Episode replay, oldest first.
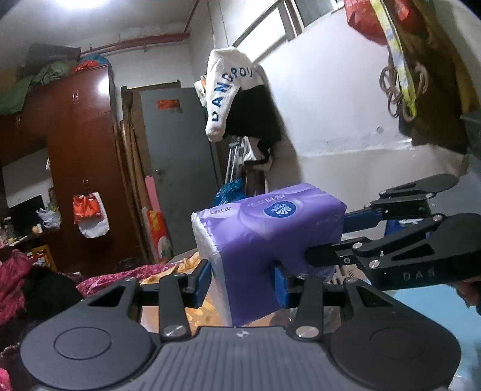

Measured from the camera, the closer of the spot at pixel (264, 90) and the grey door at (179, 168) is the spot at pixel (264, 90).
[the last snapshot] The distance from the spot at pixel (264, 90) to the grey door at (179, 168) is 150 centimeters.
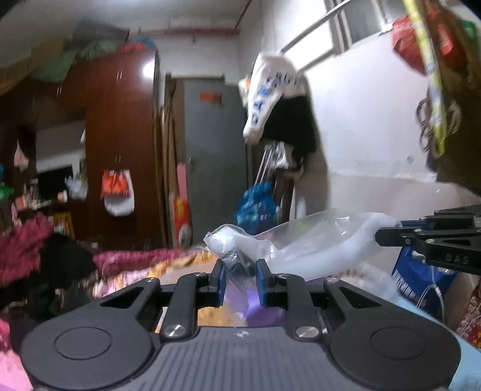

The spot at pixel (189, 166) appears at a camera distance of 248 centimeters.
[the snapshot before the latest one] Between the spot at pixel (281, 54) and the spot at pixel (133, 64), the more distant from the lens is the spot at pixel (133, 64).
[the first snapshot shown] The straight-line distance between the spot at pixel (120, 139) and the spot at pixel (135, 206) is 76 centimeters.
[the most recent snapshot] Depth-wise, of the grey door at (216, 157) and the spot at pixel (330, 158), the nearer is the spot at pixel (330, 158).
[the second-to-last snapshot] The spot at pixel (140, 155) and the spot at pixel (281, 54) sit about 193 centimeters from each other.
